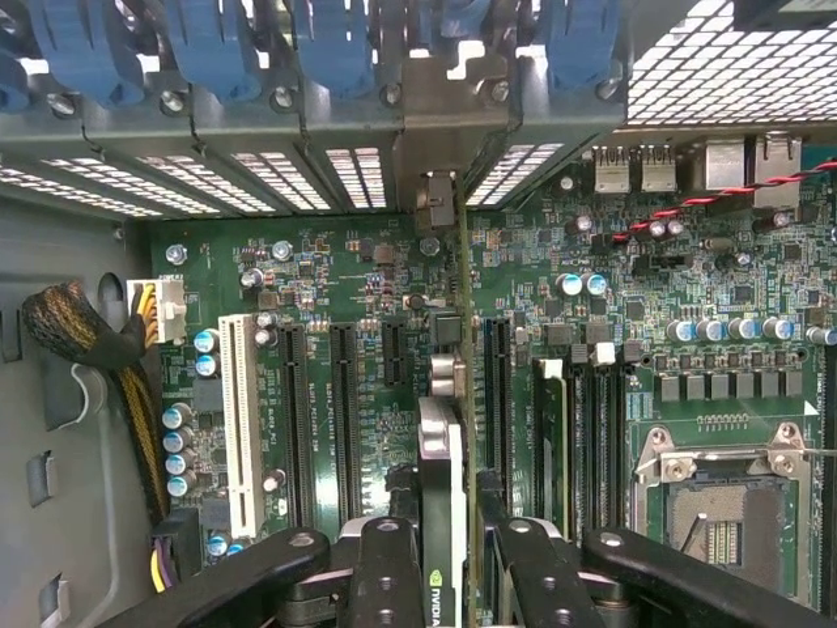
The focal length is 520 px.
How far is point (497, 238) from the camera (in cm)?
20.6
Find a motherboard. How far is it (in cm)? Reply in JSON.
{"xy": [649, 391], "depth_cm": 21.1}
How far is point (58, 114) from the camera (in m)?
0.094
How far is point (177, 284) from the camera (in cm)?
19.6
